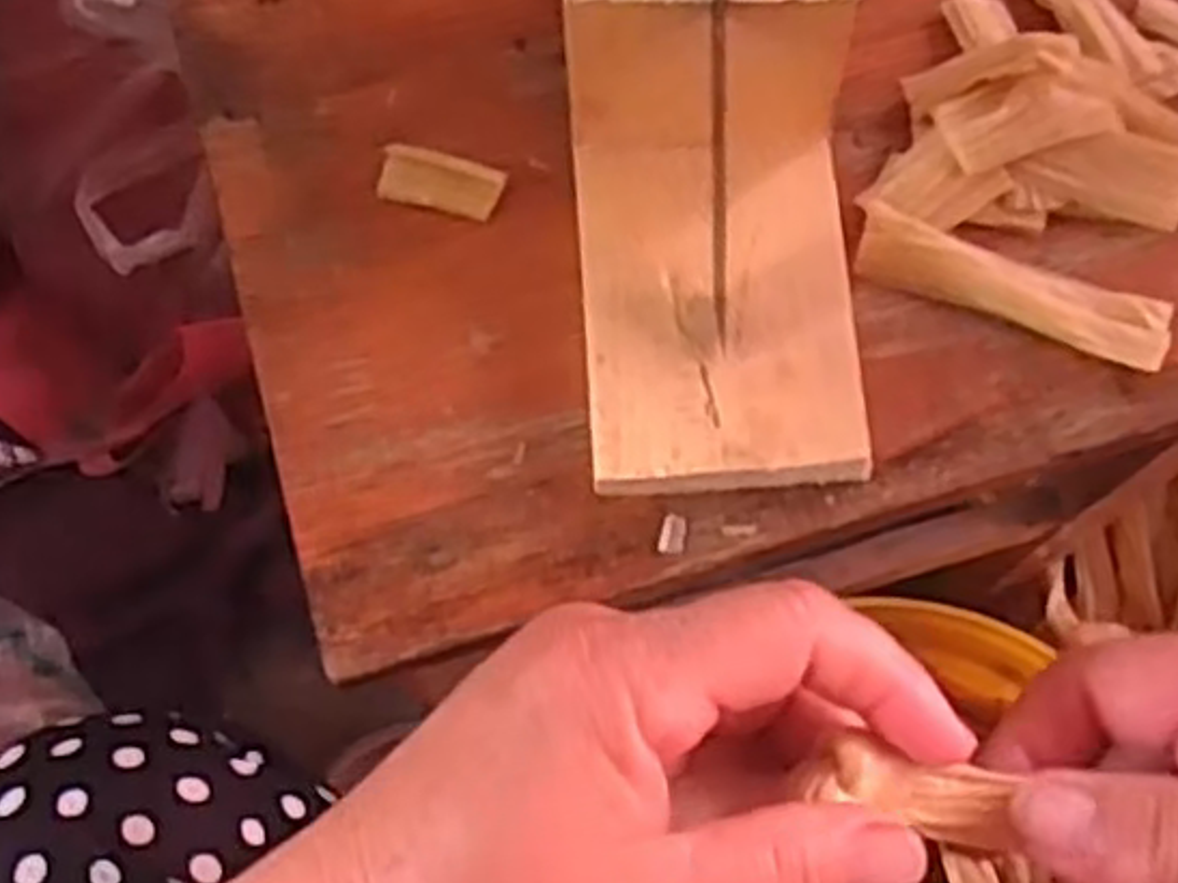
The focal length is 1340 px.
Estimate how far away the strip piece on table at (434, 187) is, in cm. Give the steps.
Opposite edges: (380, 168), (501, 197)
True size ≈ 3.8 cm
Size in pixels = √((501 - 380)² + (197 - 168)²) = 124 px
Depth = focal length × true size / size in pixels = 1340 × 3.8 / 124 = 41.1 cm
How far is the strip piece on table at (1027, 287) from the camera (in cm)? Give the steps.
Opposite edges: (860, 237), (1170, 345)
True size ≈ 9.7 cm
Size in pixels = √((1170 - 860)² + (345 - 237)²) = 328 px
Depth = focal length × true size / size in pixels = 1340 × 9.7 / 328 = 39.6 cm
